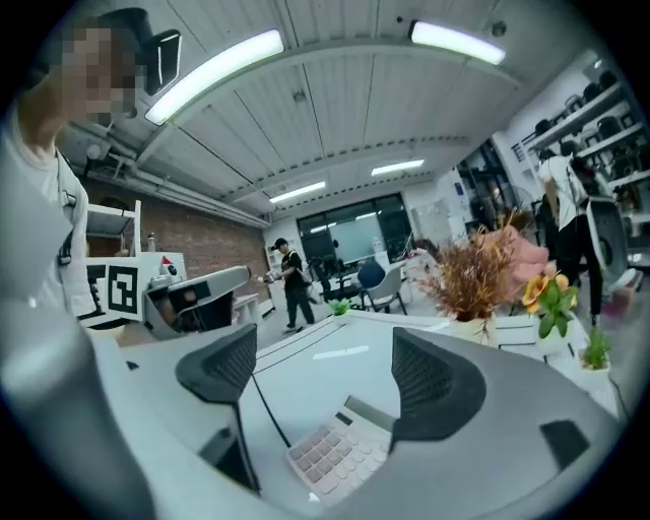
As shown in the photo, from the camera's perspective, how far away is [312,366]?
0.339m

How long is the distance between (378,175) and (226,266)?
13.984ft

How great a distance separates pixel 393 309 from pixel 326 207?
3.334 meters

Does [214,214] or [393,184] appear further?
[393,184]

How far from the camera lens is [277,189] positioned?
3327mm

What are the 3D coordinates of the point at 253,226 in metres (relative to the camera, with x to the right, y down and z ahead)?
(-2.085, -0.777, 4.165)

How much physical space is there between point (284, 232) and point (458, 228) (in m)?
5.085

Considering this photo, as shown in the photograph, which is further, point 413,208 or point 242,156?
point 413,208

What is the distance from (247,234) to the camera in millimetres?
3797

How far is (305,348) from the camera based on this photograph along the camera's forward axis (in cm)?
43.4

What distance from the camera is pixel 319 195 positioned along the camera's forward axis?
4277mm

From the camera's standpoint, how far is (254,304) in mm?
2632

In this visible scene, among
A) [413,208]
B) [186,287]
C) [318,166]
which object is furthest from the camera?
[413,208]

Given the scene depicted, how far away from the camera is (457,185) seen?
384.5 centimetres

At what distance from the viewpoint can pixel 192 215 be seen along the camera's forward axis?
2206mm

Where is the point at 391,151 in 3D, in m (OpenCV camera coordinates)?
(1.236, -1.911, 2.432)

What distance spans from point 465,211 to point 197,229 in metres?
6.949

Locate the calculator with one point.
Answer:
(340, 458)
